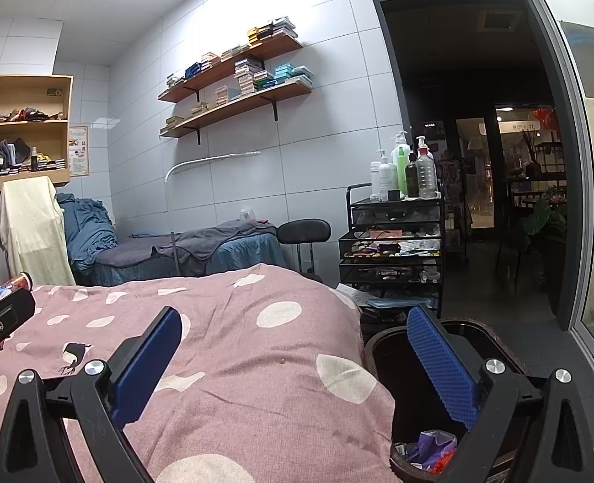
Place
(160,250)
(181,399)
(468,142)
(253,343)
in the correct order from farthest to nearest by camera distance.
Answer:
(468,142) → (160,250) → (253,343) → (181,399)

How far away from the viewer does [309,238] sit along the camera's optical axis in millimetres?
1500

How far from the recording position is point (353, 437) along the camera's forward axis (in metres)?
0.19

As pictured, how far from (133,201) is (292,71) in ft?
6.82

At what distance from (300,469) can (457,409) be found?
0.14 metres

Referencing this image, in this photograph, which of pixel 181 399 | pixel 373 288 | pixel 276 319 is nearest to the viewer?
pixel 181 399

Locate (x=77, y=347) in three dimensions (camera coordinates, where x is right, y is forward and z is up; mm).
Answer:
(-325, 302, -162)

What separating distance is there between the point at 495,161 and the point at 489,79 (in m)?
1.25

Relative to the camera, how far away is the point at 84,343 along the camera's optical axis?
0.36 meters

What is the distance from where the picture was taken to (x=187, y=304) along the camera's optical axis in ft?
1.62

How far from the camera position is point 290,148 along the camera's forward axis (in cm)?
158.5

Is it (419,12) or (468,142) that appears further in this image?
(468,142)

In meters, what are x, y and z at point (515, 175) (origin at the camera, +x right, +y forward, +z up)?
(3.199, 3.114, 0.924)

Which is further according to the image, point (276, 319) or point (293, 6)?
point (293, 6)

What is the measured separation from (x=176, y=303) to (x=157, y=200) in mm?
2088

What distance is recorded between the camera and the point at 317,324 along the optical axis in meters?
0.38

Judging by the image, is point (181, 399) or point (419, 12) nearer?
point (181, 399)

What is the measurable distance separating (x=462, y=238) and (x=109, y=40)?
185.14 inches

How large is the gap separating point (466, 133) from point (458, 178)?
1129 millimetres

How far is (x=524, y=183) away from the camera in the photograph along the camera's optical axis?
296.0 cm

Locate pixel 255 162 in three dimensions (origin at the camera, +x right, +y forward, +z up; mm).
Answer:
(-262, 1716, 499)

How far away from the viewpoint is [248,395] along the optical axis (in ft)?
0.73

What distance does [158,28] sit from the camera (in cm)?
194.6
